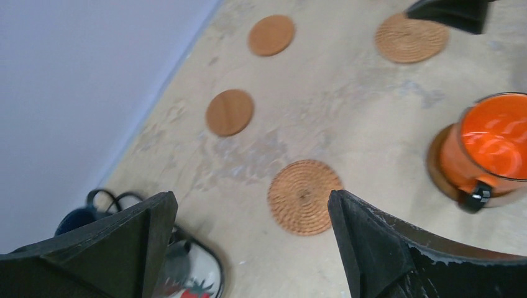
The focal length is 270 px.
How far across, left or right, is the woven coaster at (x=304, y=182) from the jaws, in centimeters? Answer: right by 6.2
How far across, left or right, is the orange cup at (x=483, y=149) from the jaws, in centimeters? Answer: right by 23.4
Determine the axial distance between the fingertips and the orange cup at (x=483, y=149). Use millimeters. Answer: 107
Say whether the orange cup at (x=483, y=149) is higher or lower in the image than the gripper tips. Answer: higher
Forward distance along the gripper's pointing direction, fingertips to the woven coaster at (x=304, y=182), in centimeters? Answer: 14.5
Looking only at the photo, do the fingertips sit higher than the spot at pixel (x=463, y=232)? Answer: yes
